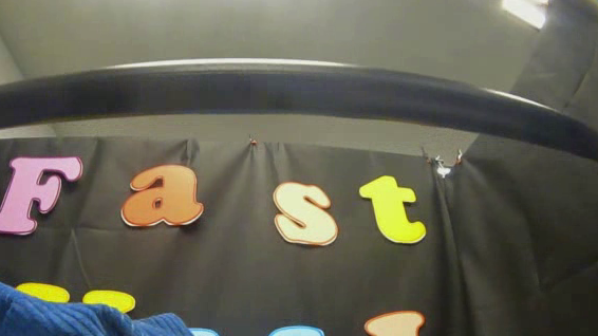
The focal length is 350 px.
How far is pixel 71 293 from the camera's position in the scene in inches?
22.35

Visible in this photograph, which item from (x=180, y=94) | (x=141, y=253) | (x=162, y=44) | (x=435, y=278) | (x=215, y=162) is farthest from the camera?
(x=162, y=44)

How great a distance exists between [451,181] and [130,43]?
1910 millimetres

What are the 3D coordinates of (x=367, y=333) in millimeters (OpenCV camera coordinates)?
(182, 391, 669)

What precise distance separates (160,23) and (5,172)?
1.403 meters

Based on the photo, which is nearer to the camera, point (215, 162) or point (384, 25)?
point (215, 162)

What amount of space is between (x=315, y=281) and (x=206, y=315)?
265 mm

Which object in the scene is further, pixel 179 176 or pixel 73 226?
pixel 179 176

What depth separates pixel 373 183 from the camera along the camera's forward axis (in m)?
1.070

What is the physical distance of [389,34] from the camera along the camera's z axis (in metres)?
2.024

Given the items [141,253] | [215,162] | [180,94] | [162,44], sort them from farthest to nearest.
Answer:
[162,44], [215,162], [141,253], [180,94]

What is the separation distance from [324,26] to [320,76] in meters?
2.088

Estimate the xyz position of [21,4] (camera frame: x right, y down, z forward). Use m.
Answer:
(-1.441, -1.244, 1.315)

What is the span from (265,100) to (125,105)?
0.042 meters

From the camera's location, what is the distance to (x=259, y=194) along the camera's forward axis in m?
0.927

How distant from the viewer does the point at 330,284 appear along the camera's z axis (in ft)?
2.466

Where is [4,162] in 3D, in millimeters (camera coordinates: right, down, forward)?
(-923, -66, 794)

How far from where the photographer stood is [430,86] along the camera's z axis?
0.342 ft

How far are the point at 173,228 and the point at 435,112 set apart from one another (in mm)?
775

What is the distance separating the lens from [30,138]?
89.1cm

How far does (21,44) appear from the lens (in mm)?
1542

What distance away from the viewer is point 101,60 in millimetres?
1869

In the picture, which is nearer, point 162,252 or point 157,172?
point 162,252
